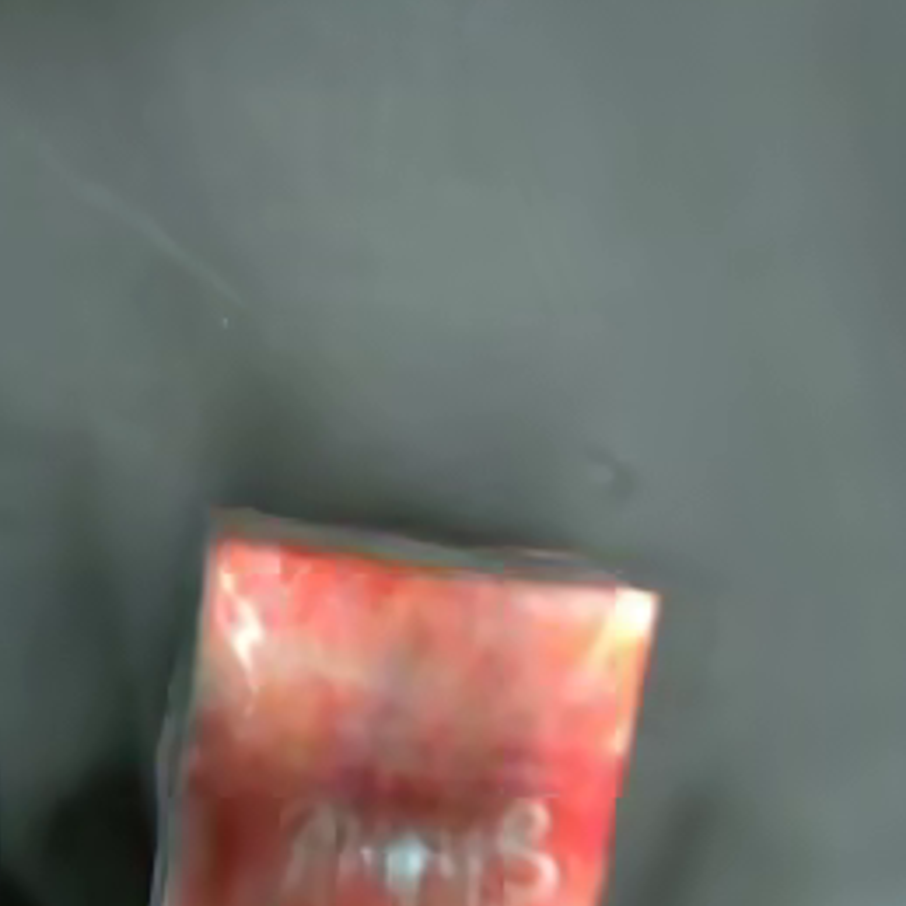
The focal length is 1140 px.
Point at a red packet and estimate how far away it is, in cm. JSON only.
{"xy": [383, 848], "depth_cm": 11.5}
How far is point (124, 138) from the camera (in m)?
0.140
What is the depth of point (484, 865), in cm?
11.7
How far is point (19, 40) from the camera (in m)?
0.136
